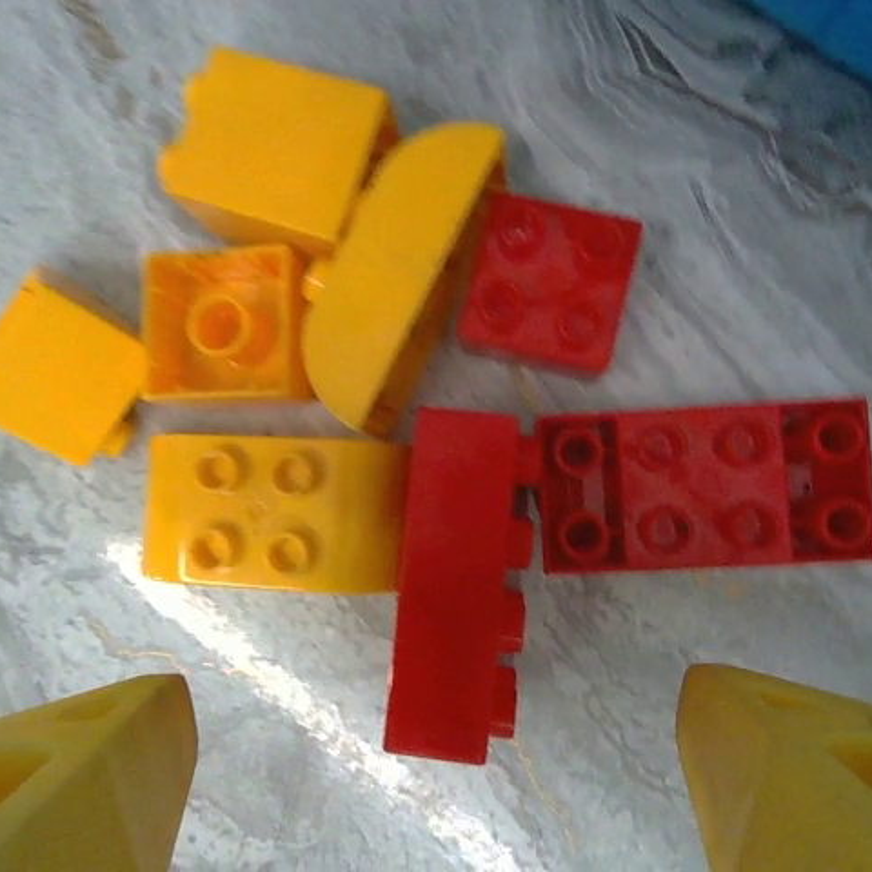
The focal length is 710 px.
The fingertips would draw even with the yellow brick at x=273, y=511 after a forward move of 6 centimeters.
The fingertips would draw even with the flat red brick at x=707, y=482 after a forward move of 5 centimeters.
Measured left/right from the fingertips, the flat red brick at x=707, y=482 sits 5 centimeters to the right.
The arm's lateral step to align the jaws with the yellow brick at x=273, y=511 is 3 centimeters to the left.
